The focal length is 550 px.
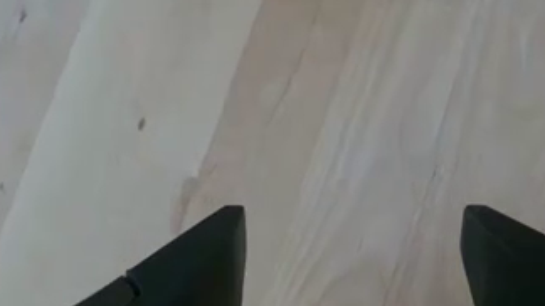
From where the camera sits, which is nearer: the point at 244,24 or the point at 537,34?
the point at 537,34

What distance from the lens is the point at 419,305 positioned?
201 mm

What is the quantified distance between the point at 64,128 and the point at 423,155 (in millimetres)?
173

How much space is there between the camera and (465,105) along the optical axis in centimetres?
20.7

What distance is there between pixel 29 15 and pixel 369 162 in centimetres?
20.0

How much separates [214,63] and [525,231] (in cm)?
18.3

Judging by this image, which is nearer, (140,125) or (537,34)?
(537,34)

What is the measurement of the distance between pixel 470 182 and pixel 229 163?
10.0 centimetres

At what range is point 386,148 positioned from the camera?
0.707 ft

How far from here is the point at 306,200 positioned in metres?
0.22

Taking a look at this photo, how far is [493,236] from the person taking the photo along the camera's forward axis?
0.294 ft

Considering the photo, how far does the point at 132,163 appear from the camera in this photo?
0.841 feet

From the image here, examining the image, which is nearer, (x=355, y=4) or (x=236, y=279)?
(x=236, y=279)

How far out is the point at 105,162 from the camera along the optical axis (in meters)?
0.26

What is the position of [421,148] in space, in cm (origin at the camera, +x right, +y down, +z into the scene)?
(5.9, -0.2, 21.0)

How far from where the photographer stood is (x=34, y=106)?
0.929 ft

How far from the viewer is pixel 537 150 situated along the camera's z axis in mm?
195

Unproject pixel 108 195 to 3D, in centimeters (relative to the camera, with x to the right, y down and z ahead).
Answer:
(-7.5, 2.0, 25.8)

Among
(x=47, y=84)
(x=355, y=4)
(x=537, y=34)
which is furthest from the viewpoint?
(x=47, y=84)

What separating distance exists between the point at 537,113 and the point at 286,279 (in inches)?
4.59

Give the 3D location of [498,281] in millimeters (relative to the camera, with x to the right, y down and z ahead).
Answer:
(38, 21, 89)

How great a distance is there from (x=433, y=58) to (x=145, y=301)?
6.95 inches

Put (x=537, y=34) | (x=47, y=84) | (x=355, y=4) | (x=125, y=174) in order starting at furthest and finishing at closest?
(x=47, y=84)
(x=125, y=174)
(x=355, y=4)
(x=537, y=34)
